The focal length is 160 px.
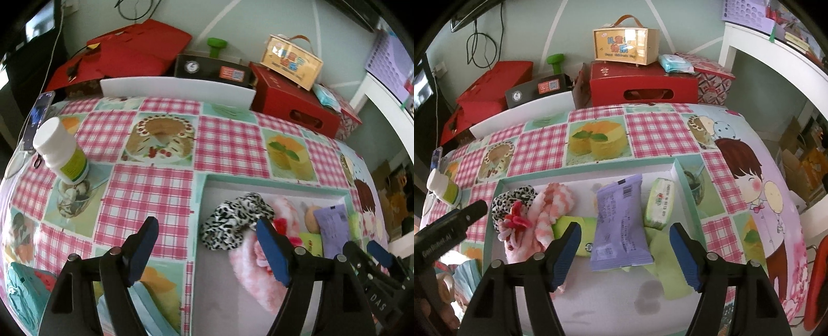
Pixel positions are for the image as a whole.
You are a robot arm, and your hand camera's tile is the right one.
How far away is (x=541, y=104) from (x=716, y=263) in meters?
0.46

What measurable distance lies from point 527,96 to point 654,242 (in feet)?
1.46

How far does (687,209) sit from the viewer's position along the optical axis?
195mm

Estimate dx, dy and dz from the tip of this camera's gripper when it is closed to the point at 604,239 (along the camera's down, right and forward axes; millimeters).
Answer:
(19, -19, 17)

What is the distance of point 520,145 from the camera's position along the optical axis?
0.950ft

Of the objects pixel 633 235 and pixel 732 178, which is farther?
pixel 732 178

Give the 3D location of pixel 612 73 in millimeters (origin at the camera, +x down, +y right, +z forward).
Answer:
(-317, -32, 384)

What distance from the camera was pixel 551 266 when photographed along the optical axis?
0.06 metres

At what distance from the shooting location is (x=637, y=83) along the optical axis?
14.98 inches

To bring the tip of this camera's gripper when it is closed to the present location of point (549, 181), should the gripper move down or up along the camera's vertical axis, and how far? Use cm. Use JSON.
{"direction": "up", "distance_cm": 3.7}

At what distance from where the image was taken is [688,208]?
7.56 inches

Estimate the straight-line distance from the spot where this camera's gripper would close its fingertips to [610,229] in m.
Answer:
0.03

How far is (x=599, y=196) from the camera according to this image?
0.19m

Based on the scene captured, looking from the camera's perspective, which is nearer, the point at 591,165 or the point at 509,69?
the point at 591,165

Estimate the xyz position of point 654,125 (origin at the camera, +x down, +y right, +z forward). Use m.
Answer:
(-0.114, 0.062, 0.300)

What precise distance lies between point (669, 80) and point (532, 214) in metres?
0.47

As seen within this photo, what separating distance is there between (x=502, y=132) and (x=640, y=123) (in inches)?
14.24

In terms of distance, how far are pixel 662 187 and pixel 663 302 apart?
0.14 m

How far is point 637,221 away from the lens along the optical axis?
0.474ft

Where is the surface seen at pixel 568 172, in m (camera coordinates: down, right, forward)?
(-0.014, -0.081, 0.222)

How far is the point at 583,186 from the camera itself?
230mm

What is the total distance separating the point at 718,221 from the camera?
0.19 metres

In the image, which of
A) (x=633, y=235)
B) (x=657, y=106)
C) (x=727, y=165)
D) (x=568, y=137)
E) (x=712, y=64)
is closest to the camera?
(x=633, y=235)

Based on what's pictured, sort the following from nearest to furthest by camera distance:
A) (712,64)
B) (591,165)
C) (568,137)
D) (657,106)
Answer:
(591,165), (568,137), (657,106), (712,64)

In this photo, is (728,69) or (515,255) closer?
(515,255)

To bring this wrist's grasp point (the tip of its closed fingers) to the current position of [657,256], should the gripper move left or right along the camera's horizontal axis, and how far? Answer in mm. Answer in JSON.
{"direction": "right", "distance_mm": 28}

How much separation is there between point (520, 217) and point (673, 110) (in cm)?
36.0
